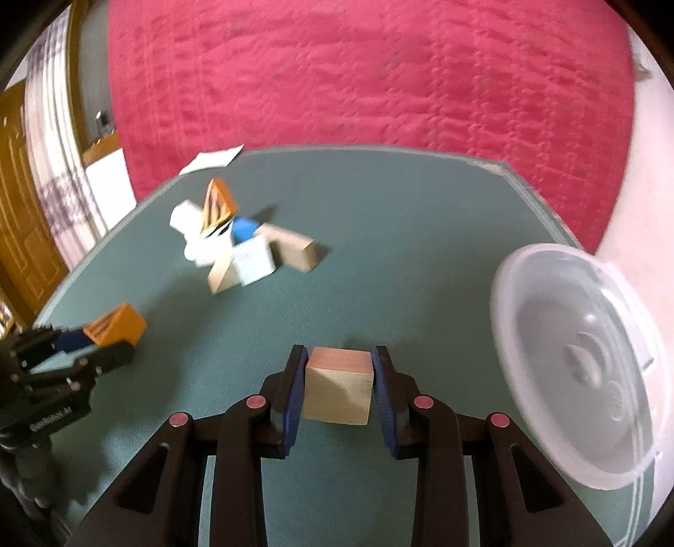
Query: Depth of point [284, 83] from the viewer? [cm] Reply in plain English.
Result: Point [284, 83] appears at a camera distance of 46.2 cm.
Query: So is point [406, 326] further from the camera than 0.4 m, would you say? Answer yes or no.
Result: no
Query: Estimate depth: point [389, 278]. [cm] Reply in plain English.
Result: Looking through the camera, point [389, 278] is about 22.0 cm away.
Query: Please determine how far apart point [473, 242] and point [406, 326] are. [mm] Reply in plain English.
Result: In the real scene, point [473, 242] and point [406, 326] are separated by 143 mm, point to point.
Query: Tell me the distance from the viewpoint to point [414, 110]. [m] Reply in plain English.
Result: In camera coordinates, point [414, 110] has a depth of 0.471 m.
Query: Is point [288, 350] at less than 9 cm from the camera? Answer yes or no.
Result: no
